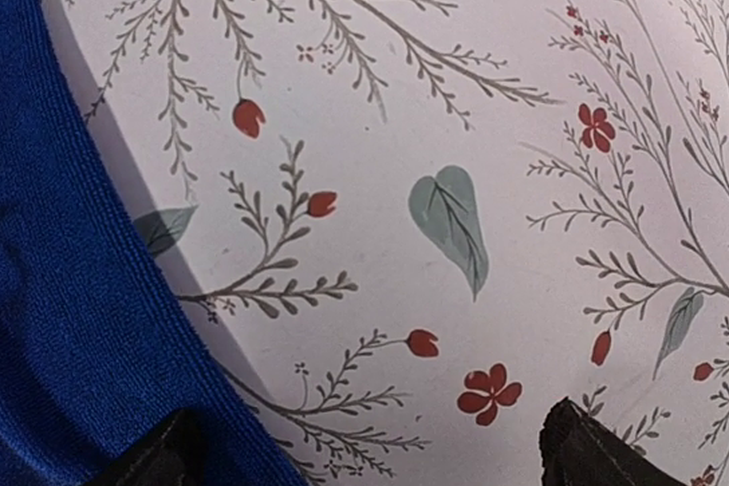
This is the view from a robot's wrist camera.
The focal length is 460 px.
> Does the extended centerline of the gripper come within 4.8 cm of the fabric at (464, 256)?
Yes
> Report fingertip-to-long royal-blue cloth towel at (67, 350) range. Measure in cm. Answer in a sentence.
The long royal-blue cloth towel at (67, 350) is located 7.5 cm from the end effector's fingertips.
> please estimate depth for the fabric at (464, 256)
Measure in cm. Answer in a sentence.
From the lens, the fabric at (464, 256) is about 11.1 cm away.
